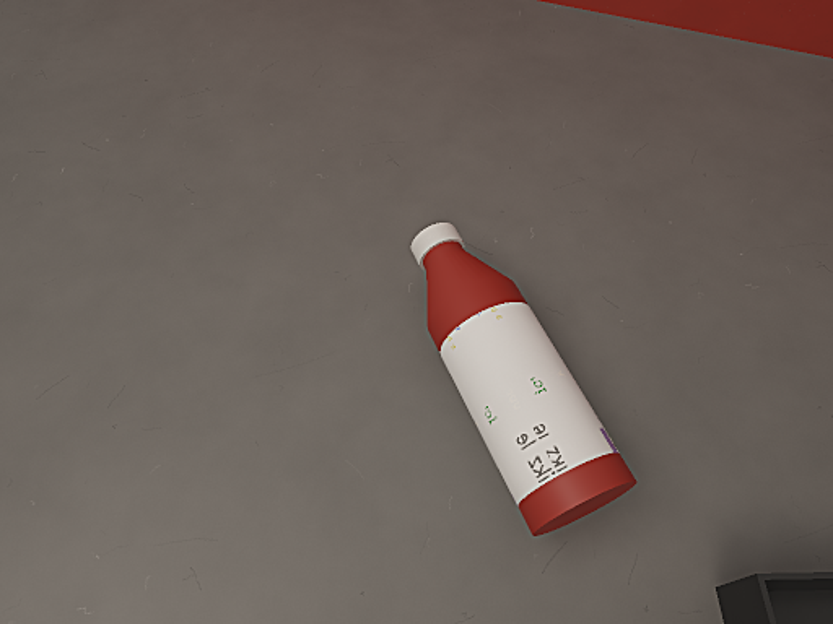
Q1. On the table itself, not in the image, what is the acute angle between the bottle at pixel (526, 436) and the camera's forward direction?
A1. 23°

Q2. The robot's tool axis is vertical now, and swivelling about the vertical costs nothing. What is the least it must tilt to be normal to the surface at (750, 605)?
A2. 90°

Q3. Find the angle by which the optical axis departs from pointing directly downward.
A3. 31°

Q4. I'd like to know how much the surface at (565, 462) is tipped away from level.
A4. 13°

